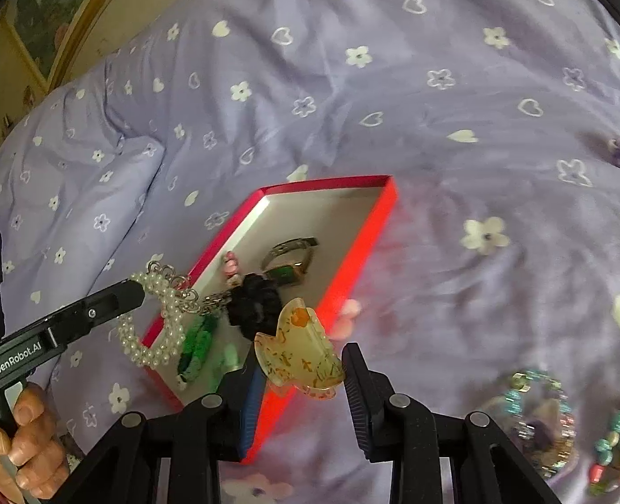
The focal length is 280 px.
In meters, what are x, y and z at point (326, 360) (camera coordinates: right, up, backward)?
(0.007, -0.043, -0.103)

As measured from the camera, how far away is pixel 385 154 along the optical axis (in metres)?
0.32

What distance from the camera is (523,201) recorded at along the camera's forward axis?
0.625ft

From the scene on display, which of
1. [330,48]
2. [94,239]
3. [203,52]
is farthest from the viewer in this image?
[94,239]

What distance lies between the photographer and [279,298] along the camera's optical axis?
0.25 metres

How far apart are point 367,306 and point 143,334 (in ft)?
1.00

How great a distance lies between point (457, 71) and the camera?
1.049 feet

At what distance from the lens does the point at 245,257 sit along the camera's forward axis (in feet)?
1.10

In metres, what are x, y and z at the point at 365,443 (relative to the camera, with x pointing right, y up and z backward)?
(0.017, -0.056, -0.066)

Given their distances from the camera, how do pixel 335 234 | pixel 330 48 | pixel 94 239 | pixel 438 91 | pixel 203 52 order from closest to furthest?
pixel 335 234 < pixel 438 91 < pixel 330 48 < pixel 203 52 < pixel 94 239

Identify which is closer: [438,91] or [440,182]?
[440,182]

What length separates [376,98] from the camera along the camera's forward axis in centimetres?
39.0

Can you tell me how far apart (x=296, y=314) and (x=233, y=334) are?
0.16m

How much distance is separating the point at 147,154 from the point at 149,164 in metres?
0.03

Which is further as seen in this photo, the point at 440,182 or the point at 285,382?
the point at 440,182

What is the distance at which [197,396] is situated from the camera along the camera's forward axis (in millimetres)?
213

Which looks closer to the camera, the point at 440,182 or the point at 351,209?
the point at 440,182

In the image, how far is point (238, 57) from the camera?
429 mm

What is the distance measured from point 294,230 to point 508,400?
27.4cm

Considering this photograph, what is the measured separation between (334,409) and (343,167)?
0.961ft

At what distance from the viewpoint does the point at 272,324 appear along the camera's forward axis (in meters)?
0.22

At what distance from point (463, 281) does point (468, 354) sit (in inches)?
2.26

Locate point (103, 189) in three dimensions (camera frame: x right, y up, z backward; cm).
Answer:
(-52.9, 17.8, -55.1)
